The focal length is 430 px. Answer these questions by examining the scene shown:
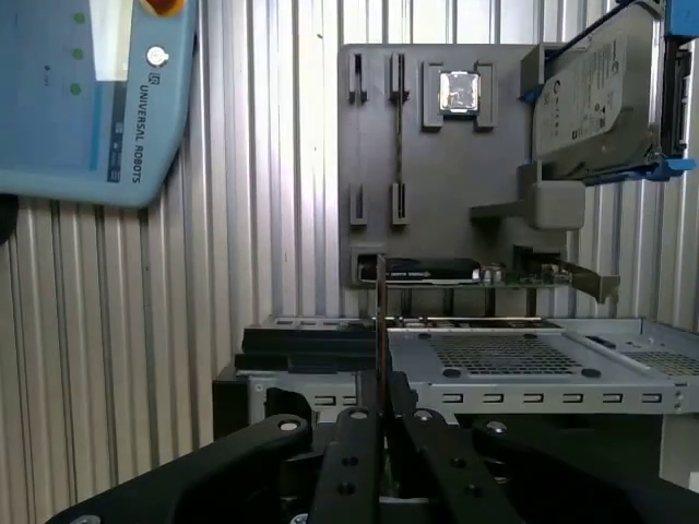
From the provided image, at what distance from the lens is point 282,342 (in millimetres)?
257

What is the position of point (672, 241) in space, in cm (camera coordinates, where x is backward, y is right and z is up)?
(-40.1, 30.3, 2.4)

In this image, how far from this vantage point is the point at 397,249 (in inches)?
15.24

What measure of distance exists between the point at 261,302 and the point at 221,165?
0.422 feet

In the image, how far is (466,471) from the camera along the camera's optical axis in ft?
0.272

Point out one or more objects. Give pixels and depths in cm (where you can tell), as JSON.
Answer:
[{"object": "expansion card", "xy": [525, 274], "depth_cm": 33.7}, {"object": "hard drive", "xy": [589, 98], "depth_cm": 29.9}, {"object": "ram", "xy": [380, 326]}, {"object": "blue teach pendant", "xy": [89, 98], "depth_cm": 34.8}]

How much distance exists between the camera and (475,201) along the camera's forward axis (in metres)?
0.387

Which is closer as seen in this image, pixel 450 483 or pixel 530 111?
pixel 450 483

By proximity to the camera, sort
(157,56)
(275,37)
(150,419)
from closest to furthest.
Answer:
1. (157,56)
2. (275,37)
3. (150,419)

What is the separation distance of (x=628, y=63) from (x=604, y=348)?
0.184m

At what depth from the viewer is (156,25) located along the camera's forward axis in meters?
0.340

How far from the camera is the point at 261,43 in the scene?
0.377 m

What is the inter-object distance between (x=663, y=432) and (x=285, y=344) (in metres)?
0.230

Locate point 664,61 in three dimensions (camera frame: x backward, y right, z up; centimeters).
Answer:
(-23.9, 17.6, 11.5)

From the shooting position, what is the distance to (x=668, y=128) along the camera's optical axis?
0.794 ft

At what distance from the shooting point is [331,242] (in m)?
0.392

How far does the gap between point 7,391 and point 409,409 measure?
17.66 inches

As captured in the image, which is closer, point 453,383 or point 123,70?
point 453,383
